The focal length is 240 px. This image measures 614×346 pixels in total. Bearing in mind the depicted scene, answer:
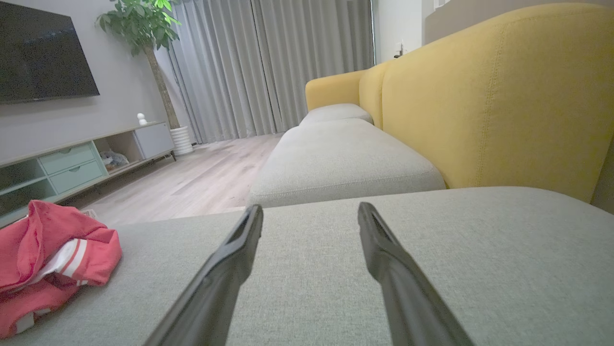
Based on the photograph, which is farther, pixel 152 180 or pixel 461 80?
pixel 152 180

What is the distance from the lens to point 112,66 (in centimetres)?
251.0

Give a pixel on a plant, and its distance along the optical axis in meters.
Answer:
(139, 18), 2.532 meters

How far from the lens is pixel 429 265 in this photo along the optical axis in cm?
25.5

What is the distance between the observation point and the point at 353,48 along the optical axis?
3.211 meters

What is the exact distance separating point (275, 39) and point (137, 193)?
2.688m

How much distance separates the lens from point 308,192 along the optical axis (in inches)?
24.88

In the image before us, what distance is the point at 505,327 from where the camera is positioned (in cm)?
18.5

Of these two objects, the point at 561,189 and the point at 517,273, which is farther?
the point at 561,189

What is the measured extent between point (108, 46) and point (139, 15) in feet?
1.588

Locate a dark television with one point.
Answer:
(43, 48)

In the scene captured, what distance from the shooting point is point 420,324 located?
0.198 feet

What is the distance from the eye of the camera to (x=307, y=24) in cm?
315.3

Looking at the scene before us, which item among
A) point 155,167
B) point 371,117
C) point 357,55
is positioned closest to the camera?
point 371,117

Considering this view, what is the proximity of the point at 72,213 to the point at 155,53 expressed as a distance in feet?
12.487

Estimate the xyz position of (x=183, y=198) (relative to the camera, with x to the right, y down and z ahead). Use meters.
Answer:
(-0.891, 0.042, 1.694)

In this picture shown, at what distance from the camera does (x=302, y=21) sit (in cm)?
314.4

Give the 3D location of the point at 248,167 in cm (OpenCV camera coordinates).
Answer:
(-53.2, -22.1, 214.7)

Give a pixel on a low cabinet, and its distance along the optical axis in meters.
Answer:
[72, 158], 1.768 meters
